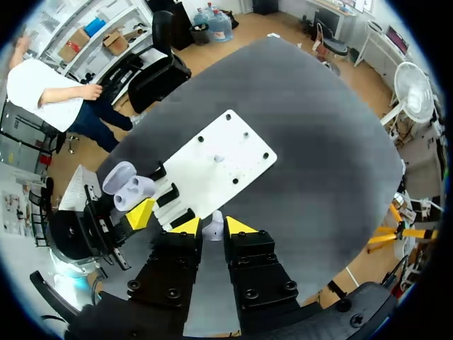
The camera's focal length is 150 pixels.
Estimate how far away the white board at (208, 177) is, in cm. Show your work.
Physical size ≈ 16.0 cm
Edge pixels: (182, 146), (228, 201)
Size in pixels = sqrt((228 - 182)^2 + (201 - 146)^2) = 72 px
Distance = focal length * physical size / size in pixels = 150 * 16.0 / 72 = 33.3 cm
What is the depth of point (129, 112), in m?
1.520
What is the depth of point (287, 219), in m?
0.265
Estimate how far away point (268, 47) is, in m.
0.371
